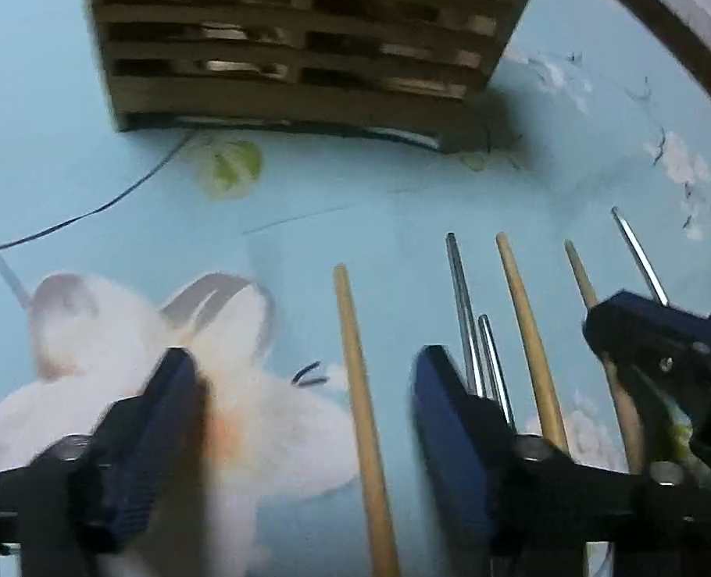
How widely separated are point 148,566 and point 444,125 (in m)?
0.185

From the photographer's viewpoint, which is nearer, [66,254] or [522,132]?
[66,254]

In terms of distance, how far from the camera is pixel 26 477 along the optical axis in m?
0.067

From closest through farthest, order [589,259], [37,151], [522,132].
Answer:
[37,151] → [589,259] → [522,132]

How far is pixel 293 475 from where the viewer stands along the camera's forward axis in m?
0.126

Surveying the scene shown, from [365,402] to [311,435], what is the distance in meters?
0.019

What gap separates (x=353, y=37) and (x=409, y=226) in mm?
69

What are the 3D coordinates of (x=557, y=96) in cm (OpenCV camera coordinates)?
(11.5, -10.3, 23.7)

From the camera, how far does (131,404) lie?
95 mm

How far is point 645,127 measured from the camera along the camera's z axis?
0.249 metres

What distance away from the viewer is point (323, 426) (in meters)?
0.134

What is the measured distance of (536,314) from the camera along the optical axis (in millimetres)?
168

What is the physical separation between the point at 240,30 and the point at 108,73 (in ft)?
0.168

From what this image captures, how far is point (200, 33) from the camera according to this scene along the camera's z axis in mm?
133

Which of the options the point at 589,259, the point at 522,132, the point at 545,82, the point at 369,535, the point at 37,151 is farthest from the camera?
the point at 545,82

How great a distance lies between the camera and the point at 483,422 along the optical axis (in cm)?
9.7

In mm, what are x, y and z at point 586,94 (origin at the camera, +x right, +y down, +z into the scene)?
(141, -110, 247)

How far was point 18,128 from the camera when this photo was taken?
15.2 cm

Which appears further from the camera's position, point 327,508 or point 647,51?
point 647,51

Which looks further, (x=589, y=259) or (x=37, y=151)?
(x=589, y=259)

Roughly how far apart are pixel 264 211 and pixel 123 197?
0.050 m

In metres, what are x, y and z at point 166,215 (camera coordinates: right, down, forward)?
(-0.063, -0.024, 0.152)

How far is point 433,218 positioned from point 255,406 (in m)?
0.093
